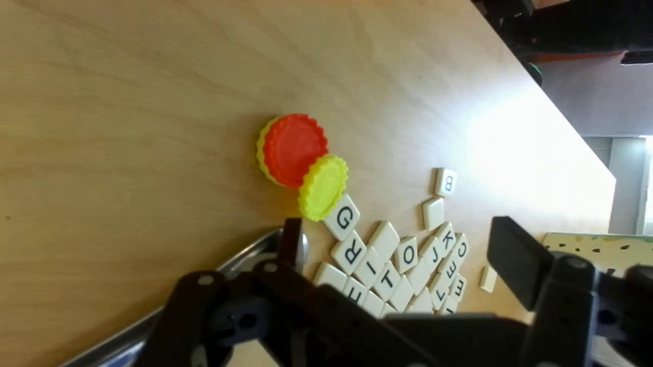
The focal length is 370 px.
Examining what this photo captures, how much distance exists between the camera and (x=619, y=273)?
0.339 meters

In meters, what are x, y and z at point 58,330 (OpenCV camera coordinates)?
(-0.083, 0.044, 0.114)

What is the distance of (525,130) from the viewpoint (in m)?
0.345

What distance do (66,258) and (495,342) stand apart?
0.403 ft

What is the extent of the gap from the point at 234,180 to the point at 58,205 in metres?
0.058

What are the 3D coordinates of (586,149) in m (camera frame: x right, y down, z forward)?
(0.328, -0.047, 0.476)

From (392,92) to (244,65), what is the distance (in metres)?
0.095

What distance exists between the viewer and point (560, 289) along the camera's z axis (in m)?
0.097

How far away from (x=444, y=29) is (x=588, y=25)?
0.681 meters

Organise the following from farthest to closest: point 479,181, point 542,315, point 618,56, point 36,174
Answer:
point 618,56 > point 479,181 > point 36,174 > point 542,315

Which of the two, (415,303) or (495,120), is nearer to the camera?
(415,303)

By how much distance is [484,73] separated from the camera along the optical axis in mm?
286

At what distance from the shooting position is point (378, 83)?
0.205m

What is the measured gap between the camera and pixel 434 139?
246 mm

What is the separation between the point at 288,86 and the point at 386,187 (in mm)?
85

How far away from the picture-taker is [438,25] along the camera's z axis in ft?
0.789

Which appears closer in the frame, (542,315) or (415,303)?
(542,315)

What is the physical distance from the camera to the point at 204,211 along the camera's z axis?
0.143 m

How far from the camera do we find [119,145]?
0.401ft

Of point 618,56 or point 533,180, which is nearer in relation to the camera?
point 533,180

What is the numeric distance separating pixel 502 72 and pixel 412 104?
127 mm

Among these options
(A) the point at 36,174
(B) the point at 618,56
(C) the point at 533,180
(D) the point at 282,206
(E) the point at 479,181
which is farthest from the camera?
(B) the point at 618,56

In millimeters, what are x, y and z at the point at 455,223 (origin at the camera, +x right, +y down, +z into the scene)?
(92, 27, 271)
